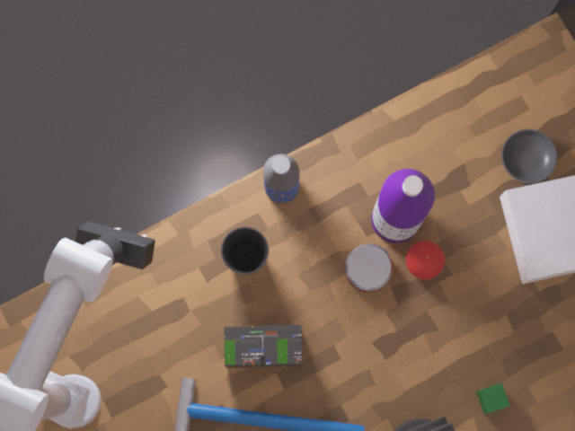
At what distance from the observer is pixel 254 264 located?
210.3 cm

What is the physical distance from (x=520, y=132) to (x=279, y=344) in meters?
0.594

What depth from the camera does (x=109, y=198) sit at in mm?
3062

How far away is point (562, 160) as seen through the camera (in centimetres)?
214.1

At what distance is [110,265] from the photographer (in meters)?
1.736

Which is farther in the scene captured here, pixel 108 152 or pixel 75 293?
pixel 108 152

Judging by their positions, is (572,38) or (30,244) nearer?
(572,38)

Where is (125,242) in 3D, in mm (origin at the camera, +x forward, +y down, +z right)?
(1819, 43, -255)

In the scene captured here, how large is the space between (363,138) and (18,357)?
0.811 meters

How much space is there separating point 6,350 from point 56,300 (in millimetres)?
462

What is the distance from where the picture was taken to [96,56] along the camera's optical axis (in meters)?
3.134

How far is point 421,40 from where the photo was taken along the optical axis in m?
3.140

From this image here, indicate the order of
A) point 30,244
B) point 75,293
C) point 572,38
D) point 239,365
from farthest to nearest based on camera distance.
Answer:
point 30,244 > point 572,38 > point 239,365 > point 75,293

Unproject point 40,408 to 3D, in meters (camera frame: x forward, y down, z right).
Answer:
(1.619, 0.270, -0.346)

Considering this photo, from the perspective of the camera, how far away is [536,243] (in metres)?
2.054

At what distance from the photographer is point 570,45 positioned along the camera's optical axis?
2181mm

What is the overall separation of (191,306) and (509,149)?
0.653 m
